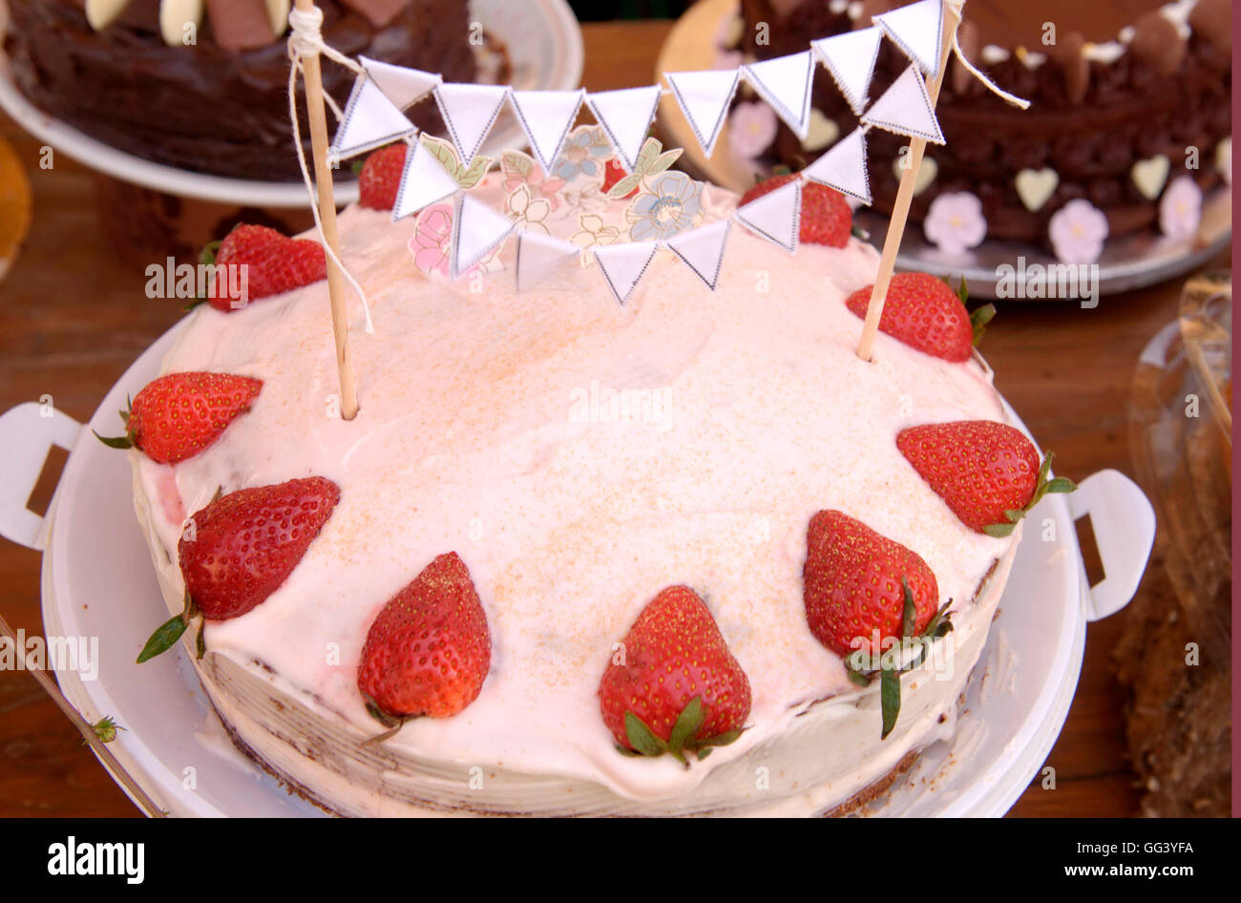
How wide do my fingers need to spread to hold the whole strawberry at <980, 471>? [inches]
1.1
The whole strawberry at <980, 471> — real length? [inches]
1.8
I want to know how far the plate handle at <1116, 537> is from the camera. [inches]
20.3
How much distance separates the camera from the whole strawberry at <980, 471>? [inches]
18.4
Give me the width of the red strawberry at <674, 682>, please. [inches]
1.3
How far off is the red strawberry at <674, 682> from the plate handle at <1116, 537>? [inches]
6.4
